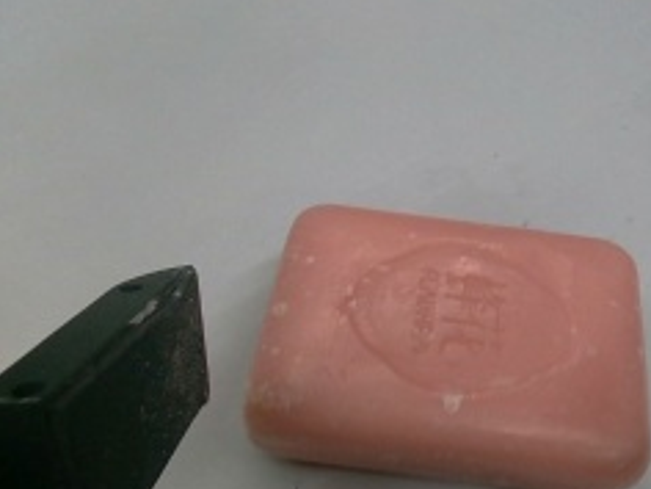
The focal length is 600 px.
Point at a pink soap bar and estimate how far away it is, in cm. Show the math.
Location: (451, 357)
Endpoints: (265, 325), (645, 375)
Size in pixels = √((645 - 265)² + (375 - 325)²) = 383 px
Real size ≈ 7.4 cm
Distance = focal length · real size / size in pixels = 600 · 7.4 / 383 = 11.6 cm
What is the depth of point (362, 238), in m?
0.13
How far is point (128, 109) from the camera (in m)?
0.18
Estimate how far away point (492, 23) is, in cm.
21.3
